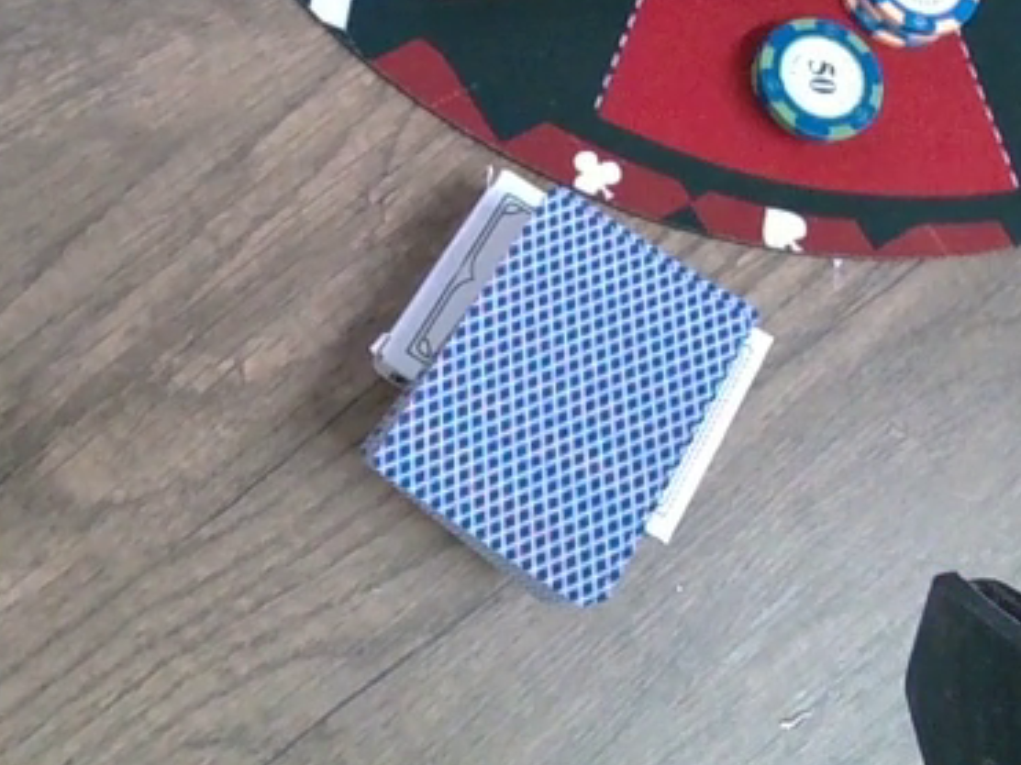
Q1. If the photo were read like a map with north at the top, which of the blue-edged chip near x=818, y=72 or the blue diamond-backed playing card near x=543, y=436 would be further south?
[1] the blue diamond-backed playing card [2] the blue-edged chip
A1. 1

Q2. Which half of the picture would contain the blue-edged chip near x=818, y=72, right or left, after a flip that keeps the left and right edges where they are?
[1] left [2] right
A2. 2

Q3. Suppose the blue-edged chip near x=818, y=72 gets nudged to the left in the picture; would it end up more centred?
[1] yes [2] no
A3. 1

